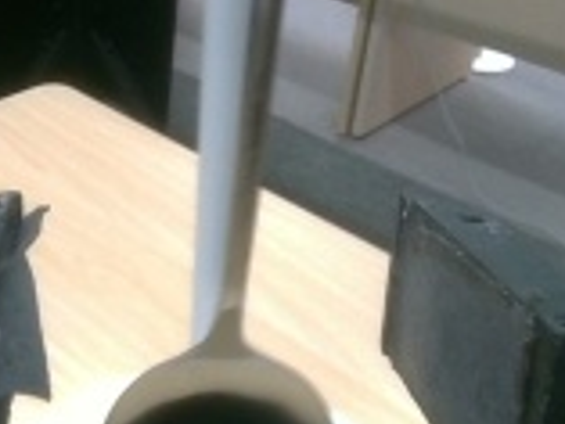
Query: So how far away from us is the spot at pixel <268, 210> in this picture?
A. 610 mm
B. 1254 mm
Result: A
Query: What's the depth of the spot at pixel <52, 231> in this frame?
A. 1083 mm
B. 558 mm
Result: B
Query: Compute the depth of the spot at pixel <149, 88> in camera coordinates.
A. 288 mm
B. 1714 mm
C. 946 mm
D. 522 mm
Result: B
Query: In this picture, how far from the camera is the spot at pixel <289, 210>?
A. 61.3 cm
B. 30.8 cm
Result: A
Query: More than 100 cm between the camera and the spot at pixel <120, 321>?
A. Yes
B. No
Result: B
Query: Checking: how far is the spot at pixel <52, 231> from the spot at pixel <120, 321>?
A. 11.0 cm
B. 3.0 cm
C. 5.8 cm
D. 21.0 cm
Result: A
